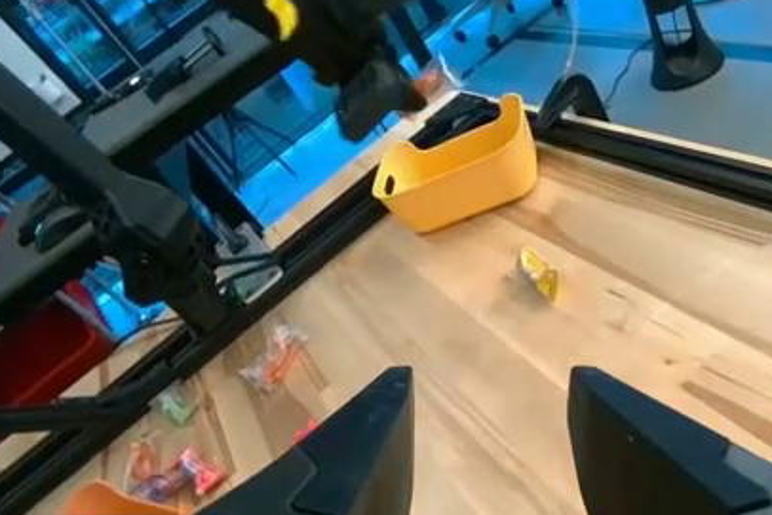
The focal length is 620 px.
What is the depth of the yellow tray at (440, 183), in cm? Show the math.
Actual size: about 14.5 cm
Opposite edges: (386, 204), (531, 137)
Apparent size = sqrt((531 - 386)^2 + (204 - 137)^2) = 160 px
Distance = focal length * actual size / apparent size = 620 * 14.5 / 160 = 56.2 cm
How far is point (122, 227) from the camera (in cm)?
54.6
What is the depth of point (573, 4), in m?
3.176
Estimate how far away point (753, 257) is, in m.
0.393
